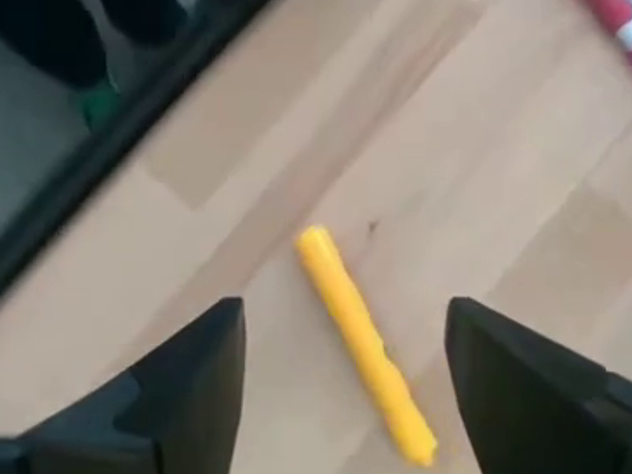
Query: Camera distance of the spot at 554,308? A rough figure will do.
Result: 27 cm
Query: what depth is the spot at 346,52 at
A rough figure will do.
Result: 30 cm
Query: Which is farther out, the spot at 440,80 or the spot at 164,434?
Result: the spot at 440,80
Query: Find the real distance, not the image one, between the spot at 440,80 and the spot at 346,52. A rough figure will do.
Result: 5 cm
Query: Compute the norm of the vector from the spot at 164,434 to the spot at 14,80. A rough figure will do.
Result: 27 cm
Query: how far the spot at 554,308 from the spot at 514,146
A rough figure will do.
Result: 8 cm
